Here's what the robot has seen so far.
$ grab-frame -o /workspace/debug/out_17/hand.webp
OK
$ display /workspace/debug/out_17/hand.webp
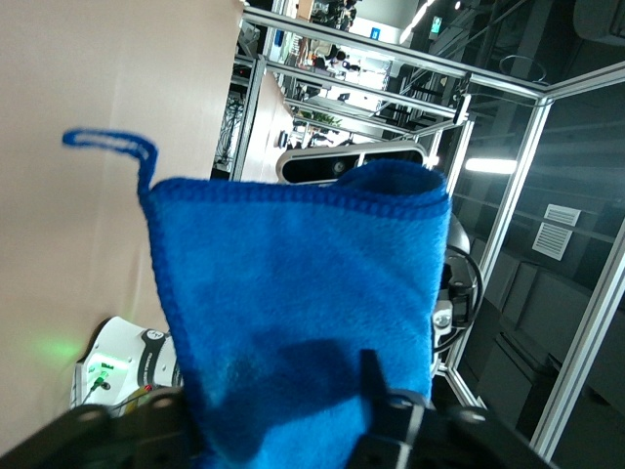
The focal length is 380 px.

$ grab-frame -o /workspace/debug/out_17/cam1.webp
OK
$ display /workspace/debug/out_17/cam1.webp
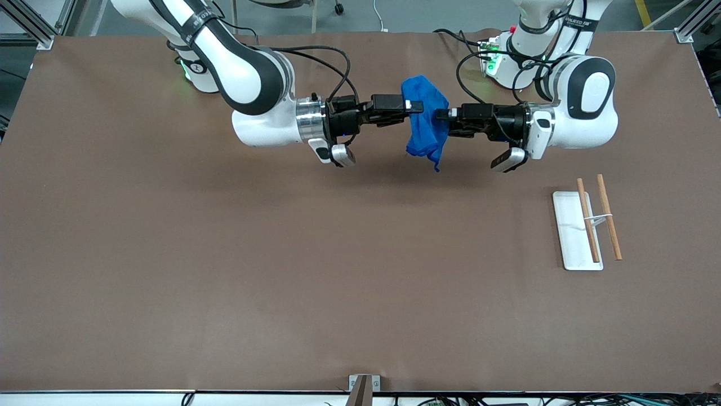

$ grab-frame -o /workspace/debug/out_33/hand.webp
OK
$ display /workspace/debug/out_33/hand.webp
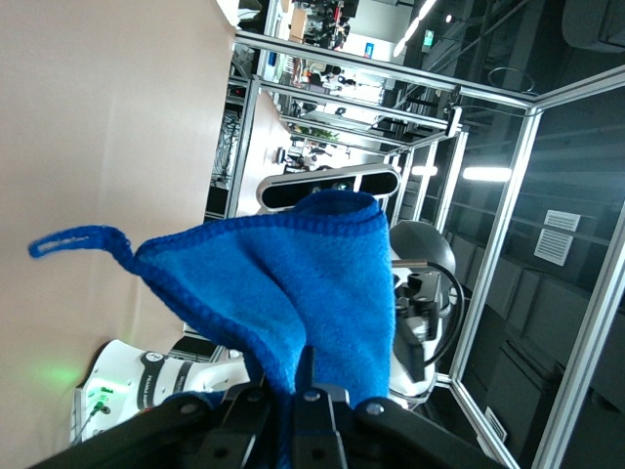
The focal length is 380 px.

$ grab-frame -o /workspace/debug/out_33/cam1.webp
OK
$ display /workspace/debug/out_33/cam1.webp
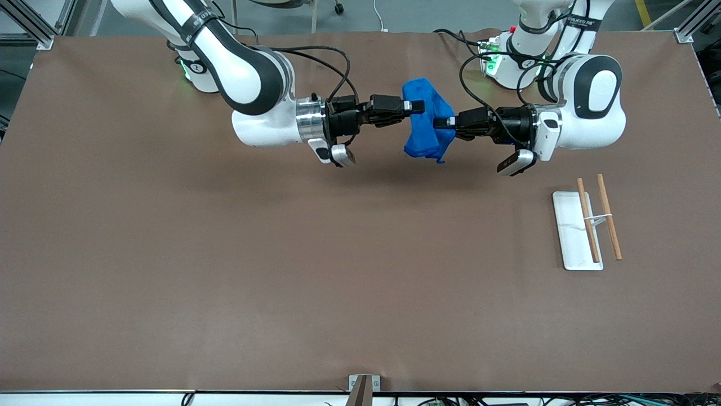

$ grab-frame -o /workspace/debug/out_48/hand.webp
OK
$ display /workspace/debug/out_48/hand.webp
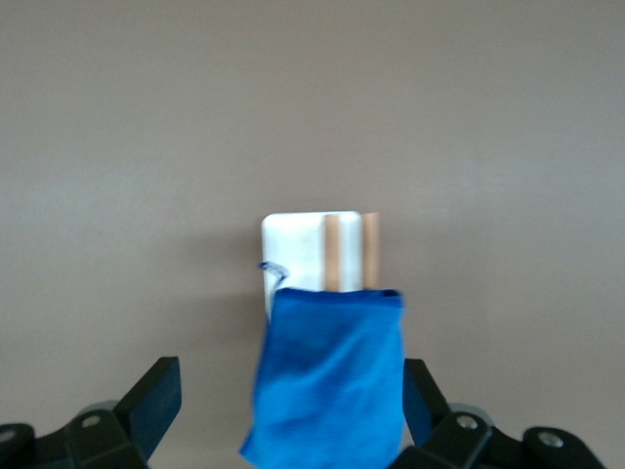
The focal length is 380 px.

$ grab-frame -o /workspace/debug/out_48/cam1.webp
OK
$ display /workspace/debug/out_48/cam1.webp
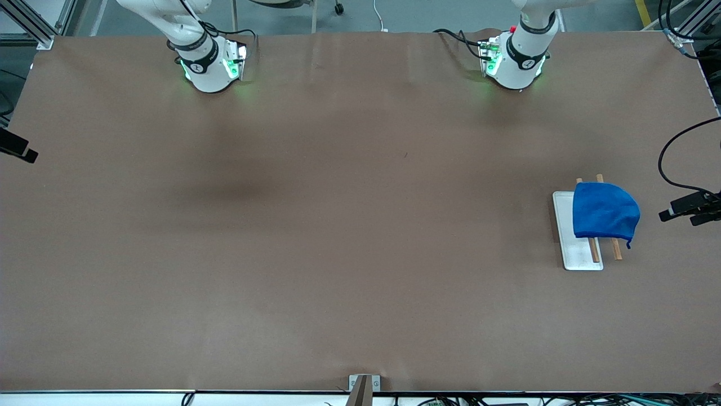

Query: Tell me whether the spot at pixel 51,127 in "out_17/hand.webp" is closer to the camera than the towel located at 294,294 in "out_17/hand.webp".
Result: no
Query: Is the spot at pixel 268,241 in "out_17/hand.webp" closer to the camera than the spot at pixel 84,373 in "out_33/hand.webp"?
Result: yes
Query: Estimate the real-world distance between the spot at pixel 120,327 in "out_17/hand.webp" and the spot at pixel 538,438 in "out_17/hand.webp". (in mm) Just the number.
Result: 1034
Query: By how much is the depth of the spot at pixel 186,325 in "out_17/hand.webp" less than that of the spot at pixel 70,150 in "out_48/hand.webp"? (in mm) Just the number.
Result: 239
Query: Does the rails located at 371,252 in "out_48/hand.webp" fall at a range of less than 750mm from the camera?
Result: yes
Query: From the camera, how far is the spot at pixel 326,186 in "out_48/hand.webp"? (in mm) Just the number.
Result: 423
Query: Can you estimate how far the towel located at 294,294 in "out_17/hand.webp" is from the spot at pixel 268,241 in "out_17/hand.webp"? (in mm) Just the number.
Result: 21
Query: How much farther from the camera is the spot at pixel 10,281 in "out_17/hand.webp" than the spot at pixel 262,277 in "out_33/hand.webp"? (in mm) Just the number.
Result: 389
